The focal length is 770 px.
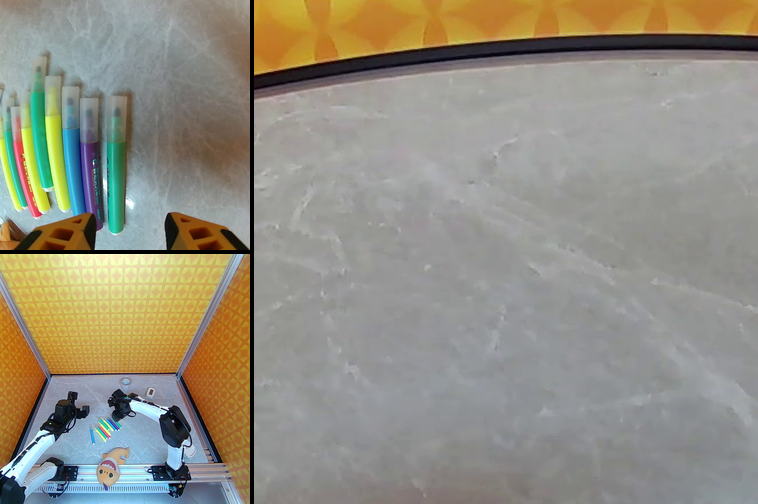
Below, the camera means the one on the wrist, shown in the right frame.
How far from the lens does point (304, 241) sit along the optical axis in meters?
0.391

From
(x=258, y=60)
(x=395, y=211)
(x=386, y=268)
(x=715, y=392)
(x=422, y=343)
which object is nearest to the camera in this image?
(x=715, y=392)

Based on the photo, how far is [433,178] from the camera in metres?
0.417

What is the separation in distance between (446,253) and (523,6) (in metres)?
0.214

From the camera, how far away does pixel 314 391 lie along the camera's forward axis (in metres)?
0.328

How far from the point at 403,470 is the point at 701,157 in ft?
0.783

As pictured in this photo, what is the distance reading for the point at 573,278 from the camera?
36.3 centimetres

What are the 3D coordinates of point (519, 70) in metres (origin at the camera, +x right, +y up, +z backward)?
(0.006, 0.117, -0.486)

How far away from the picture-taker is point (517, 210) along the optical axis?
1.299 feet

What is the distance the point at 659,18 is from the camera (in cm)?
51.6

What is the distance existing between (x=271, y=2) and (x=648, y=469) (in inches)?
15.25

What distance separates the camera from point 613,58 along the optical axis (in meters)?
0.493

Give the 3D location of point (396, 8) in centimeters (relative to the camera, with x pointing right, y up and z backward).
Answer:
(-7.8, 16.7, -49.7)

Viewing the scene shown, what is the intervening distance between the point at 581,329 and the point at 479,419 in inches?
2.50

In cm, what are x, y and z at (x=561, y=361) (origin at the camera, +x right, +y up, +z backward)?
(2.4, -4.7, -33.1)

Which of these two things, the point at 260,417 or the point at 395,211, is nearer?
the point at 260,417

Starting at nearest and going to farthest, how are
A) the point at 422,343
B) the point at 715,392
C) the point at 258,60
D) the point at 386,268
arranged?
the point at 715,392 < the point at 422,343 < the point at 386,268 < the point at 258,60

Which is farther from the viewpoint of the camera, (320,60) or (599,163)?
(320,60)

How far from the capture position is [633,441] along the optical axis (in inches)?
11.90

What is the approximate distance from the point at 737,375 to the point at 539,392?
8.6cm

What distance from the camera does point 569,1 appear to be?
0.503 m

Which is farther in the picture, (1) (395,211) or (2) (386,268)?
(1) (395,211)

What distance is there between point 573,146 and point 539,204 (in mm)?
51
